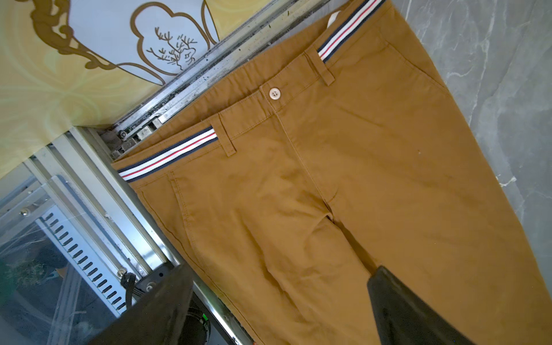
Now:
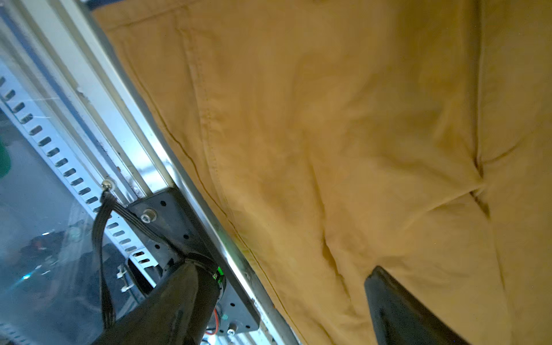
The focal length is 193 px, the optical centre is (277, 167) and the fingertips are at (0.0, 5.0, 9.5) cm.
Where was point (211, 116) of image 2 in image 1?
[188, 214]
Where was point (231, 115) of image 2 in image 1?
[198, 211]
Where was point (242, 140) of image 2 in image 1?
[206, 222]
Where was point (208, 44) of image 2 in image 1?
[184, 182]
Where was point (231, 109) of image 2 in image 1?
[198, 208]
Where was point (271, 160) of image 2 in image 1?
[223, 228]
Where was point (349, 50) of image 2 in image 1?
[249, 170]
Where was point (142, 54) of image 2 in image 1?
[152, 195]
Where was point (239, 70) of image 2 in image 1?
[200, 189]
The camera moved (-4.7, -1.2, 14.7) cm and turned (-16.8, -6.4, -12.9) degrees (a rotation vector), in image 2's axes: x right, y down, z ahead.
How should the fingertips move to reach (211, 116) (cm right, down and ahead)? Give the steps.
Same point in image 1: (188, 214)
Lens distortion: small, but non-square pixels can throw off triangulation
Depth ≈ 13.9 cm
Right of the camera ≈ -4.7 cm
Down from the camera ≈ -3.4 cm
Offset = (right, down, depth) − fingertips = (-4.7, -3.4, 13.9) − (0.0, 5.0, 9.5) = (-4.7, -8.4, 4.4) cm
Between the fingers? no
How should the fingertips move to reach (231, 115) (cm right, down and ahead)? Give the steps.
Same point in image 1: (198, 211)
Lens distortion: small, but non-square pixels can throw off triangulation
Depth ≈ 13.8 cm
Right of the camera ≈ -3.3 cm
Down from the camera ≈ -3.5 cm
Offset = (right, down, depth) − fingertips = (-3.3, -3.5, 13.8) − (0.0, 5.0, 9.5) = (-3.3, -8.5, 4.3) cm
Between the fingers? no
